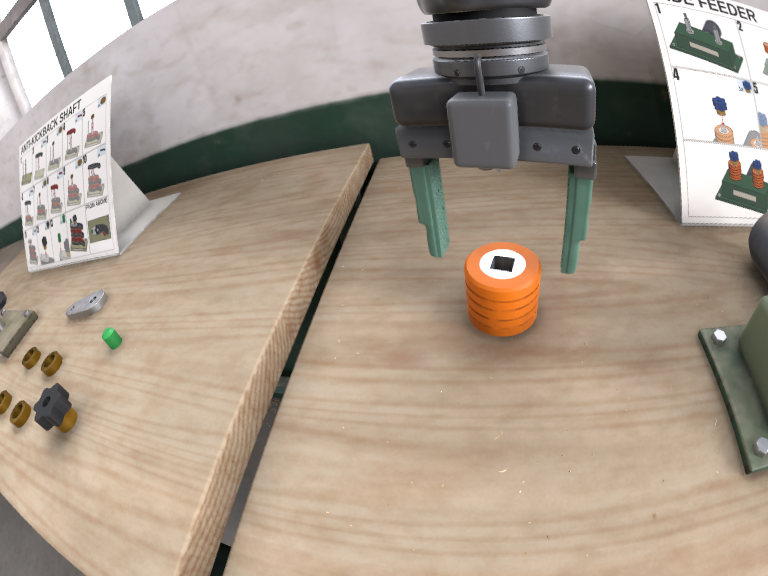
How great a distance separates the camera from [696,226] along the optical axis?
319 mm

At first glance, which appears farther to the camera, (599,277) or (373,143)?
(373,143)

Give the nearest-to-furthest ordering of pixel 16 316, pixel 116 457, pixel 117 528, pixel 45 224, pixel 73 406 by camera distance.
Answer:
pixel 117 528
pixel 116 457
pixel 73 406
pixel 16 316
pixel 45 224

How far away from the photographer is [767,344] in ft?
0.519

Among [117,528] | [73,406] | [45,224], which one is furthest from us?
[45,224]

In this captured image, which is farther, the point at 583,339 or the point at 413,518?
the point at 583,339

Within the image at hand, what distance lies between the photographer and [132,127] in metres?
0.627

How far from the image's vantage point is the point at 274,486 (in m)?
0.219

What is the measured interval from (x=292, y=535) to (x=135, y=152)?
2.710ft

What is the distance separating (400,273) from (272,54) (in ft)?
1.460

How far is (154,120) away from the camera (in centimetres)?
61.3

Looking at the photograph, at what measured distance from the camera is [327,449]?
235 mm

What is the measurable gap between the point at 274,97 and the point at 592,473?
0.660m

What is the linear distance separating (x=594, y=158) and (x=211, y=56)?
63.5 cm

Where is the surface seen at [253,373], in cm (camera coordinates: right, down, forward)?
(-9.6, 6.3, 26.1)

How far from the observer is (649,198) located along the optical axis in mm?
375

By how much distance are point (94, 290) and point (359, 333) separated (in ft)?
1.352

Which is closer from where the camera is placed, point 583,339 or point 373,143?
point 583,339

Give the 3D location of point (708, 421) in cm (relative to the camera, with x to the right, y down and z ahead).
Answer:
(22.1, 9.1, 17.6)

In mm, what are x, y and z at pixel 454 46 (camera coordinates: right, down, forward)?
(34, -115, 151)

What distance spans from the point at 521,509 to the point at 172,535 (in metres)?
0.210

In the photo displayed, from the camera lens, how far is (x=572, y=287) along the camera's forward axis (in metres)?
0.298

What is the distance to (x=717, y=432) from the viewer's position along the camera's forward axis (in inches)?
6.60
